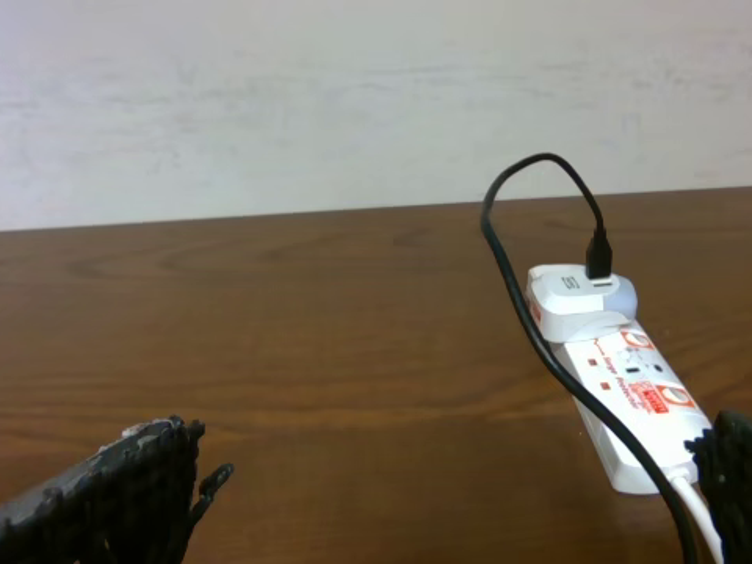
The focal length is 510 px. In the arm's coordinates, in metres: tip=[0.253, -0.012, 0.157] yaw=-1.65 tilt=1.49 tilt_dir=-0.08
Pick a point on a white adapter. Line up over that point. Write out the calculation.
White adapter: pixel (585, 307)
Going straight down, the gripper lands: below the image
Gap right in the image: about 0.090 m
Gap up in the image: about 0.221 m
Image right, in the arm's axes = (cos(yaw), sin(yaw)) = (cos(-1.65), sin(-1.65)) = (-0.079, -0.997)
Image up, in the arm's axes = (-sin(yaw), cos(yaw)) = (0.997, -0.079)
Move = gap right * image right + gap up * image up = 0.090 * (-0.079, -0.997) + 0.221 * (0.997, -0.079) = (0.213, -0.107) m
Target = tip + move = (0.253, -0.012) + (0.213, -0.107) = (0.466, -0.119) m
Length of the move = sqrt(0.213^2 + (-0.107)^2) = 0.238 m
Already lined up (within 0.02 m)? 0.238 >= 0.02, so no
